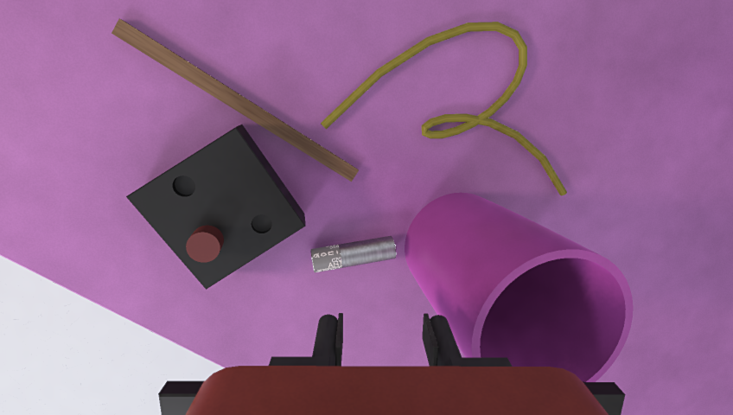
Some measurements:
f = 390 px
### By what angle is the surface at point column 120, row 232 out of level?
around 0°

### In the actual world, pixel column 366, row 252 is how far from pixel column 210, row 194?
around 92 millimeters

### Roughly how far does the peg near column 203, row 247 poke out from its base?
around 11 millimeters

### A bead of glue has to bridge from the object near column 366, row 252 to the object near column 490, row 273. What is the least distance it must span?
around 7 millimeters

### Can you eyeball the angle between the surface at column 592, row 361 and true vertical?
around 0°

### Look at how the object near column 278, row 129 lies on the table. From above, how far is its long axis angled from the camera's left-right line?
around 34°

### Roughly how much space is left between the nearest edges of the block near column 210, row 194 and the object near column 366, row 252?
around 19 millimeters

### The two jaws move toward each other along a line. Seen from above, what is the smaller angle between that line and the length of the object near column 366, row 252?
around 7°

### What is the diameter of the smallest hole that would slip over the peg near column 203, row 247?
around 16 millimeters

